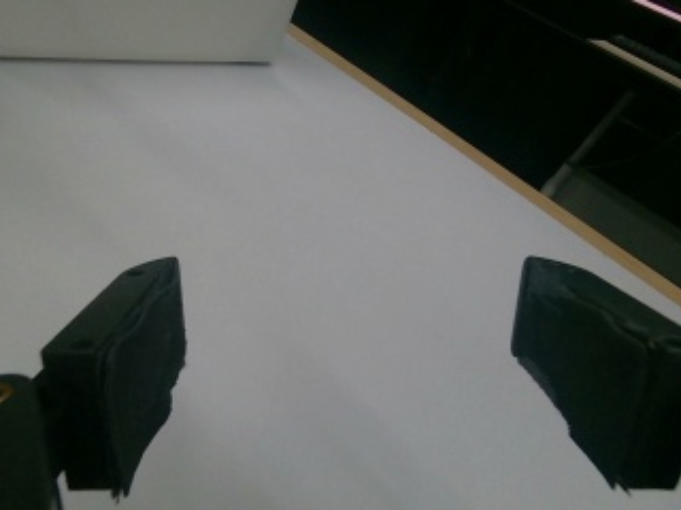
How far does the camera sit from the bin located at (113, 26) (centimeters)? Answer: about 31.4 centimeters
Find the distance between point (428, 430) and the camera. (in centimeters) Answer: about 20.4 centimeters
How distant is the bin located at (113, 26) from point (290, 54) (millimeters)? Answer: about 222 millimeters
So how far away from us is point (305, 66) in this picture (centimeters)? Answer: about 48.8 centimeters
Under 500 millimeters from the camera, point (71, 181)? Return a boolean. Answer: true
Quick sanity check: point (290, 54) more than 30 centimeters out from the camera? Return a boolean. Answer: true
